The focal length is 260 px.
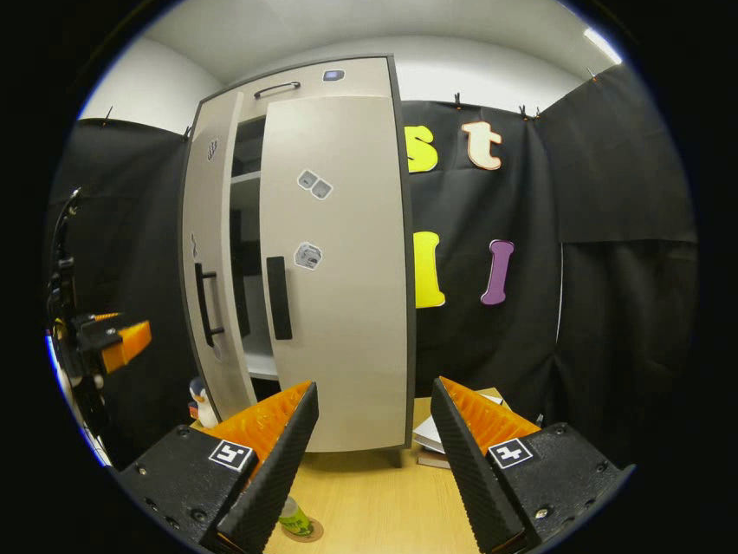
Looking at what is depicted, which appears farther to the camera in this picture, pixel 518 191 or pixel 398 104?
pixel 518 191

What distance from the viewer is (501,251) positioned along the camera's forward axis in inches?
39.41

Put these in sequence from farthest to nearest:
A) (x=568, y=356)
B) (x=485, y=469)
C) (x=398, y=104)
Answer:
(x=568, y=356)
(x=398, y=104)
(x=485, y=469)

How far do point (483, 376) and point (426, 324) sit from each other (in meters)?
0.419

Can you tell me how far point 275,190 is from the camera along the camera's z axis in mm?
422

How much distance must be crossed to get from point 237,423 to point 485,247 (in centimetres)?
108.6

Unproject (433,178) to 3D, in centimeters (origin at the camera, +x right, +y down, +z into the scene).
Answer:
(26.6, -46.9, 99.3)

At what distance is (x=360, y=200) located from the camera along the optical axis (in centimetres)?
42.6

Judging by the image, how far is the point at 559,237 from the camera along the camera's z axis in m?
0.959

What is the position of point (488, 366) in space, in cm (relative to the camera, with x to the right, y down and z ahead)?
(54.9, 45.0, 103.5)

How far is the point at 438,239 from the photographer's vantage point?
1.010 m

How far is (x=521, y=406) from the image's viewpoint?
101.5cm

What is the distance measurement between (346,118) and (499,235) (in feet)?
2.778

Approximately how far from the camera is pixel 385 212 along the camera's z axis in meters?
0.427

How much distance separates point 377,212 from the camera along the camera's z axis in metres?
0.428

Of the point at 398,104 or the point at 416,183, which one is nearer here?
the point at 398,104

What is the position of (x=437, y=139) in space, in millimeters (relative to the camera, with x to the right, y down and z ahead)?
(302, -700, 969)

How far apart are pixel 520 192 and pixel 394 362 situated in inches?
40.63

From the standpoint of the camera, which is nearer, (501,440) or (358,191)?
(501,440)

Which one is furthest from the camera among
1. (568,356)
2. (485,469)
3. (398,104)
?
(568,356)

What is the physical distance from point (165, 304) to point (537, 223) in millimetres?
1720

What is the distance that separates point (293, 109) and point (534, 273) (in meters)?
1.123

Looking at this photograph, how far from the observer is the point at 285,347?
0.449 metres
